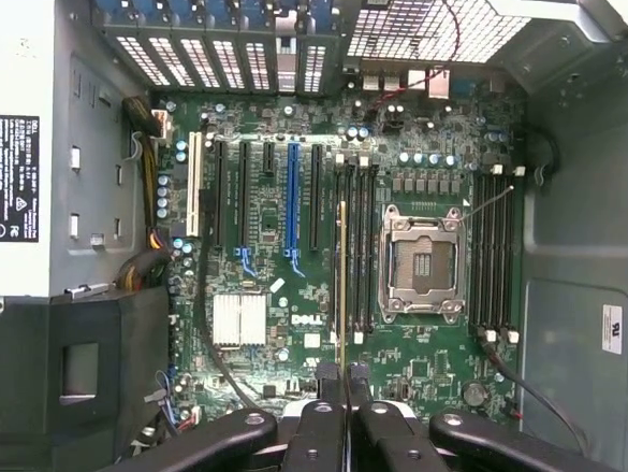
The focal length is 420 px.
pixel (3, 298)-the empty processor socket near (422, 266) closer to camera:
pixel (3, 298)
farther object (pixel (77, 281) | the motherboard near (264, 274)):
motherboard near (264, 274)
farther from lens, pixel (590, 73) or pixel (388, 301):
pixel (388, 301)
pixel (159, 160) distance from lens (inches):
14.2
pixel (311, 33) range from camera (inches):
10.3
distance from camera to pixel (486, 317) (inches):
14.6
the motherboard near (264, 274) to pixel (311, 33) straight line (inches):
7.6
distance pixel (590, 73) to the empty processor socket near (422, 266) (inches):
7.3
